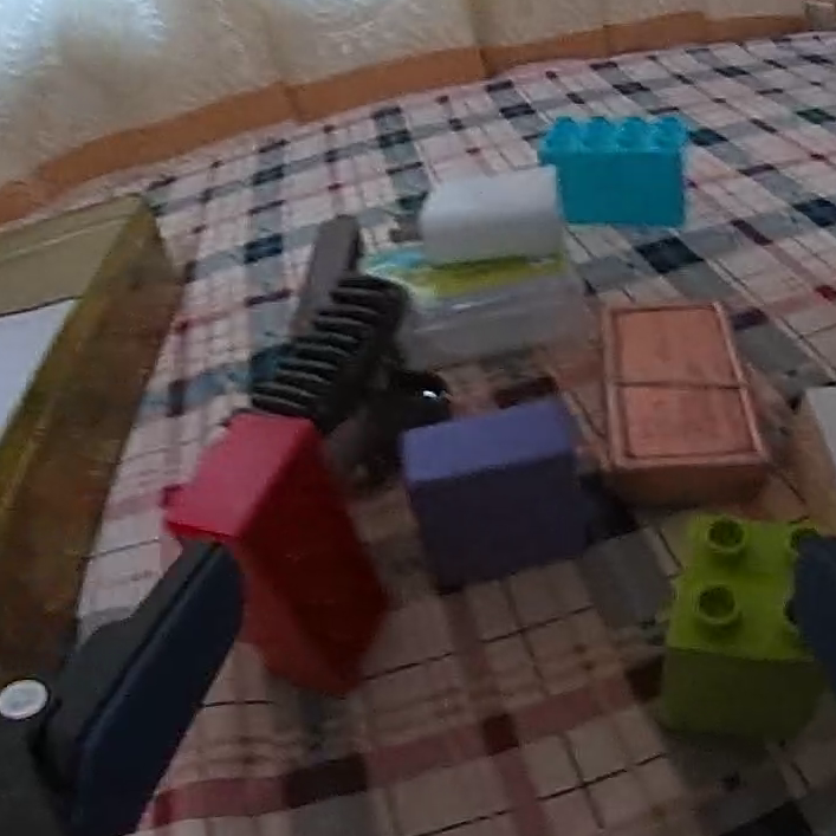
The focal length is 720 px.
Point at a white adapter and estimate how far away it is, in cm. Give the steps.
Position in the image: (491, 219)
Opposite edges: (419, 221), (559, 212)
Span in pixels = √((559 - 419)² + (221 - 212)²) = 140 px
Real span ≈ 4.9 cm
Distance from the camera = focal length · real span / span in pixels = 720 · 4.9 / 140 = 25.2 cm
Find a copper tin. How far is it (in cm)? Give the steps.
Position in the image: (680, 402)
Opposite edges: (604, 409), (756, 401)
Span in pixels = √((756 - 604)² + (409 - 401)²) = 152 px
Real span ≈ 4.4 cm
Distance from the camera = focal length · real span / span in pixels = 720 · 4.4 / 152 = 20.8 cm
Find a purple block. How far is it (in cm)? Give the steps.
Position in the image: (503, 485)
Opposite edges: (413, 515), (584, 470)
Span in pixels = √((584 - 413)² + (515 - 470)²) = 177 px
Real span ≈ 4.1 cm
Distance from the camera = focal length · real span / span in pixels = 720 · 4.1 / 177 = 16.7 cm
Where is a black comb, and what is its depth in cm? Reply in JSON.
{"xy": [337, 355], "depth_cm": 19.6}
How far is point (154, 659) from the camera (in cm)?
7.2
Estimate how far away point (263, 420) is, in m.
0.142
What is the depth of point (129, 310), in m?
0.261
